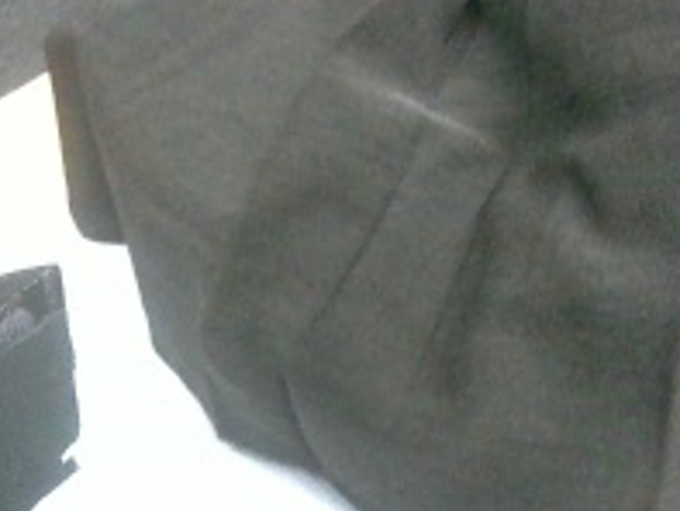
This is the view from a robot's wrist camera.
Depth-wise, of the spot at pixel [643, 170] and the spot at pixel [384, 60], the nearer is the spot at pixel [643, 170].
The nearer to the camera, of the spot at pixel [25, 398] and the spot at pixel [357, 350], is the spot at pixel [25, 398].
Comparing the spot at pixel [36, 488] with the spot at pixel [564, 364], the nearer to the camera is the spot at pixel [36, 488].
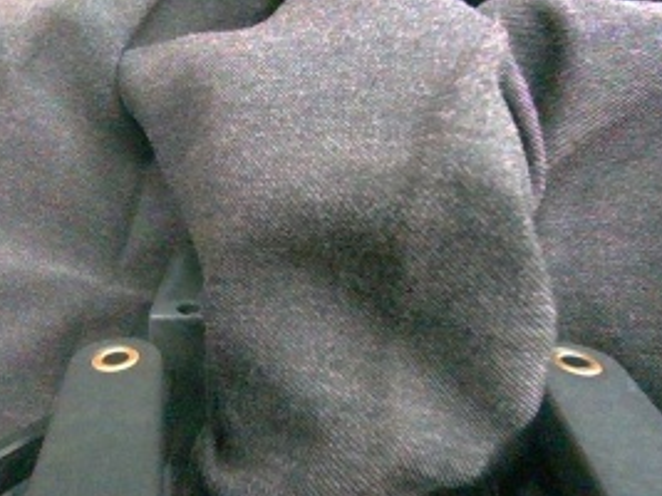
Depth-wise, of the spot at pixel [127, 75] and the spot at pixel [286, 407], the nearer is the spot at pixel [286, 407].
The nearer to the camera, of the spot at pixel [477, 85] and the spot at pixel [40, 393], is the spot at pixel [477, 85].
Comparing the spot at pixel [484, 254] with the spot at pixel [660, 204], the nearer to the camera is the spot at pixel [484, 254].
